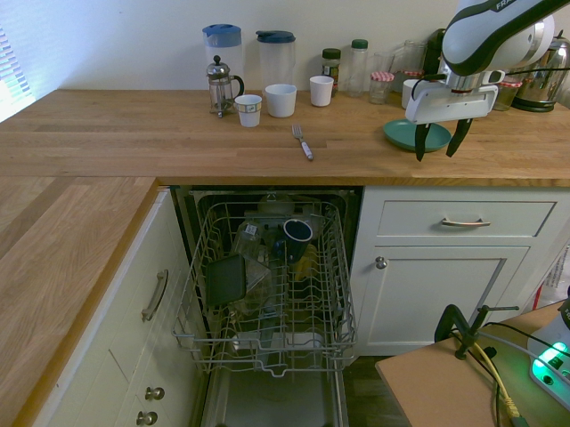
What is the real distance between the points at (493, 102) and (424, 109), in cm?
16.6
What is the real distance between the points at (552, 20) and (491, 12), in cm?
14.1
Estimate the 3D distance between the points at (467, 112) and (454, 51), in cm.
22.9
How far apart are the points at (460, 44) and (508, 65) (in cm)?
10.2
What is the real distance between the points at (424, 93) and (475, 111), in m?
0.15
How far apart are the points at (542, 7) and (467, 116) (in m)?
0.31
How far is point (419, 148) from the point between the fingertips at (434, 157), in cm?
6.2
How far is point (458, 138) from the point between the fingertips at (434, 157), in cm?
6.4
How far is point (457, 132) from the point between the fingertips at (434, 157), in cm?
7.2
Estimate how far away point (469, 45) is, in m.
0.54
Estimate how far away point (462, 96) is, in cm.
73.1
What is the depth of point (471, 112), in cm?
75.8
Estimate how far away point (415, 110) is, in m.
0.72
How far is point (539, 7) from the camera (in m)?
0.46
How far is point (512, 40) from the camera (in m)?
0.54
